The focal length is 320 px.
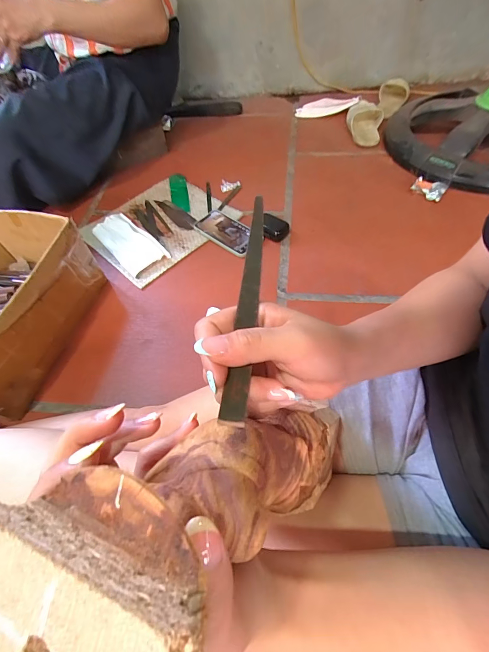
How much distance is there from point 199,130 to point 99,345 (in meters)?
0.83

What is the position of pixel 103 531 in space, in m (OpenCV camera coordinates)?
(-0.045, 0.066, 0.102)

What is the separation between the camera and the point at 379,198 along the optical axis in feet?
2.58

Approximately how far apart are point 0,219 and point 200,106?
812 mm

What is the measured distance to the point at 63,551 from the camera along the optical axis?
0.09m

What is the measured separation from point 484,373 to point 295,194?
2.143 feet

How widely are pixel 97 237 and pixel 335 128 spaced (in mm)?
780

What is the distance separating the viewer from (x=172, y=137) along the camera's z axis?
107.0cm

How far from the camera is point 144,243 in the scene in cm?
71.2

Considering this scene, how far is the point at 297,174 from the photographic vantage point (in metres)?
0.85

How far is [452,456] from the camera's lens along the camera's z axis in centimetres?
29.3

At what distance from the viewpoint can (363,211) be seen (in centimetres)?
76.5

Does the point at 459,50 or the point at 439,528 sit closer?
the point at 439,528

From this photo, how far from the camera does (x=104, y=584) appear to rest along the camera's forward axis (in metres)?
0.08

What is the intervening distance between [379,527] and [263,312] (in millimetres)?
223

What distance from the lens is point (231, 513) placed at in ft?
0.46

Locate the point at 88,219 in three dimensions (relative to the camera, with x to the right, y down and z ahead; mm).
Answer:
(-404, -275, 826)

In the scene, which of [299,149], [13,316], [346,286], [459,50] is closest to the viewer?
[13,316]

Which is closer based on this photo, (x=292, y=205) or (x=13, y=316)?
(x=13, y=316)

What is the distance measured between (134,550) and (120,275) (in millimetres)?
664

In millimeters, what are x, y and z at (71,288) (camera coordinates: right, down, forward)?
(-317, -68, 586)

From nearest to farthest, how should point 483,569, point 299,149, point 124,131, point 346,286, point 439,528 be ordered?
1. point 483,569
2. point 439,528
3. point 346,286
4. point 124,131
5. point 299,149

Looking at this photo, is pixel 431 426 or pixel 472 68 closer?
pixel 431 426
